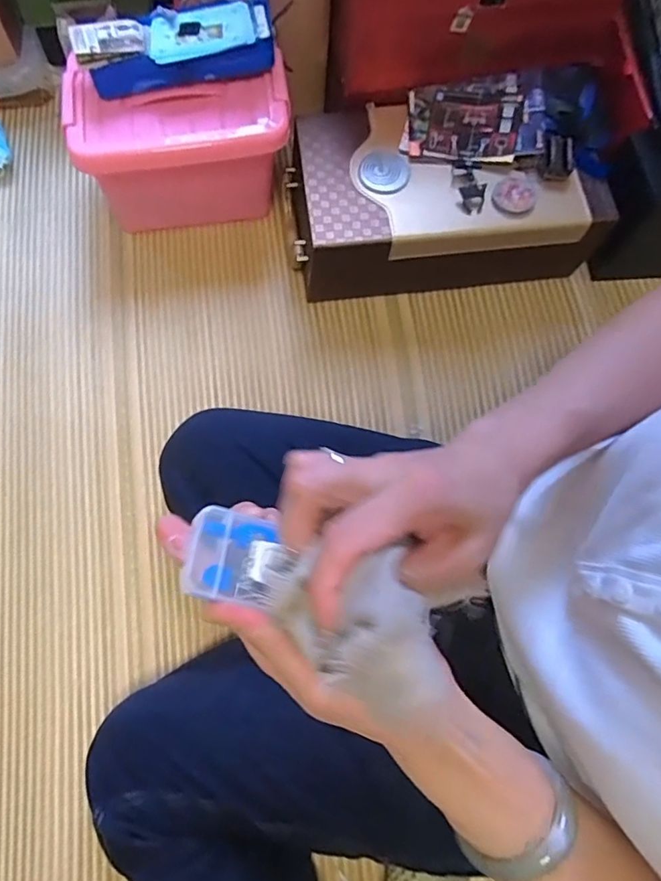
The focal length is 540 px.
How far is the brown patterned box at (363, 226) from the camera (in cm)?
67.7
